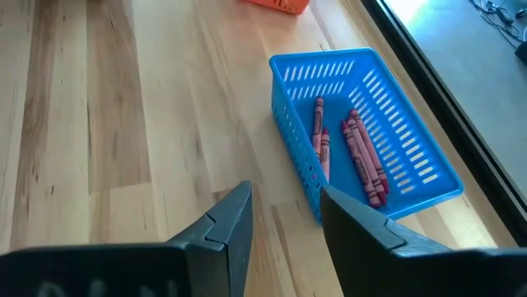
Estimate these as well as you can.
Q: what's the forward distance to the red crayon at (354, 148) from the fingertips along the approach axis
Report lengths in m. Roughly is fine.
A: 0.15
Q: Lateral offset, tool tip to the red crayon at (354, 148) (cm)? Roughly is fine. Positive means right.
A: 7
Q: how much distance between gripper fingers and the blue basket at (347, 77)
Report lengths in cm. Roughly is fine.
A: 20
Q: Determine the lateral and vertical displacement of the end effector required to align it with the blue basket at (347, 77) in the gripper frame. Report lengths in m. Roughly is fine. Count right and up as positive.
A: [0.07, 0.03]
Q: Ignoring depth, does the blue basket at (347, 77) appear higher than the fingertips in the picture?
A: yes
